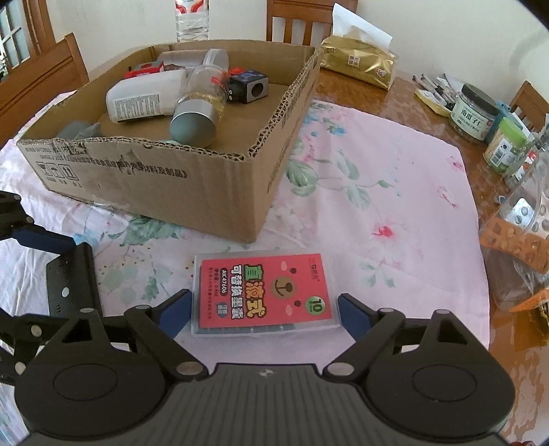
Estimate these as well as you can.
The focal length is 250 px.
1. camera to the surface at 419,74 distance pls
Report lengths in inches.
33.9 in.
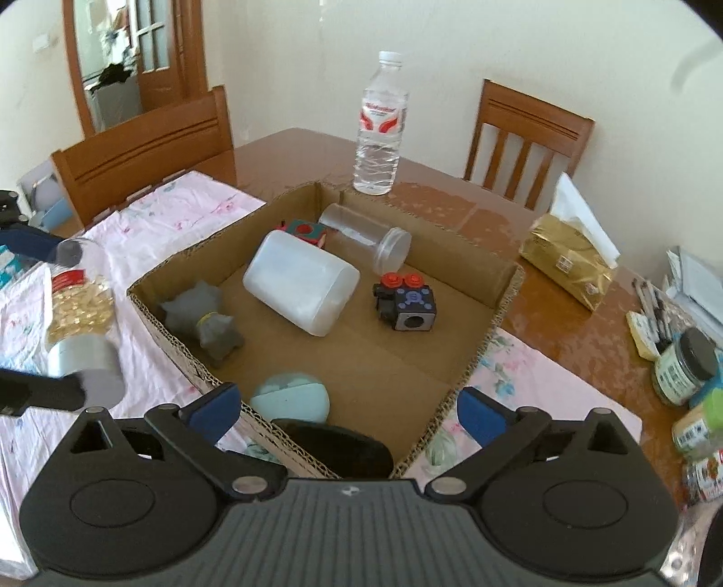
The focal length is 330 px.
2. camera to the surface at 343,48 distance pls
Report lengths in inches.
42.3 in.
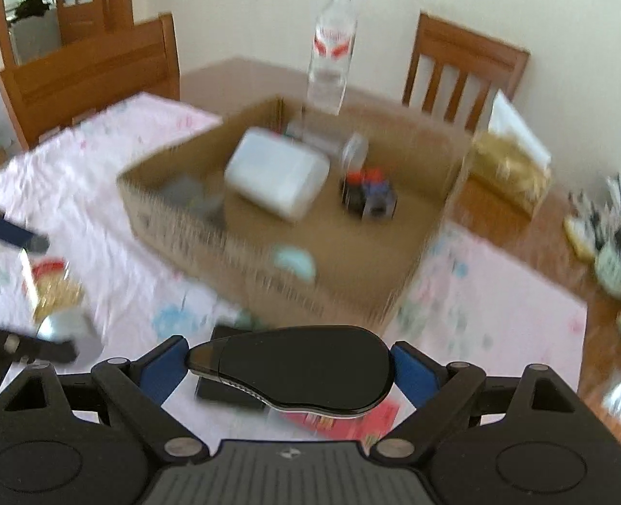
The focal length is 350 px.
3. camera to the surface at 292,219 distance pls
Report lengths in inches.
13.1 in.
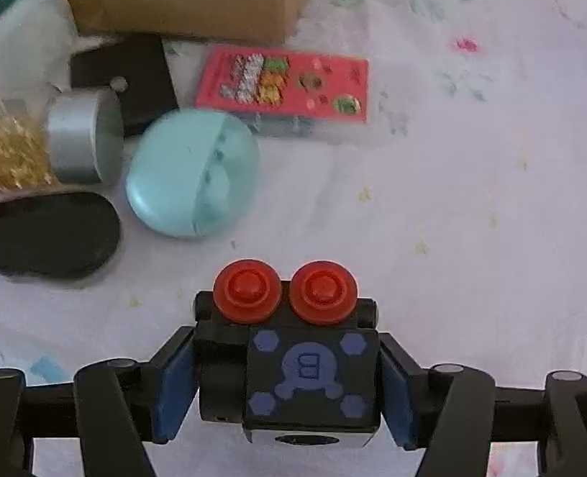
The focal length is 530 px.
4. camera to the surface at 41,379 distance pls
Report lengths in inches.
6.7 in.
